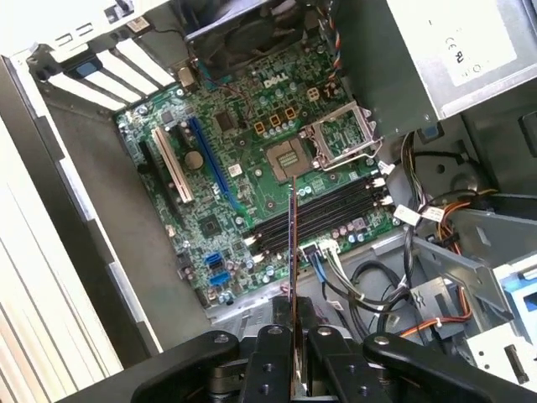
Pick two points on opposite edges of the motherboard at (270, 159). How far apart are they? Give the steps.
True size: about 24.5 cm
Endpoints: (155, 207), (365, 120)
Size in the image = sqrt((365 - 155)^2 + (207 - 120)^2) = 227 px
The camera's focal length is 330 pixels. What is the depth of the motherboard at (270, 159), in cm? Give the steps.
Distance = focal length * true size / size in the image = 330 * 24.5 / 227 = 35.6 cm
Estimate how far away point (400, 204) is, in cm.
37.1
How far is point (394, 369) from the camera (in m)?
0.10
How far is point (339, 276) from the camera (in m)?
0.32
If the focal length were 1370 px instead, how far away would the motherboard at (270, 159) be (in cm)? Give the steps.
Distance = focal length * true size / size in the image = 1370 * 24.5 / 227 = 147.9 cm
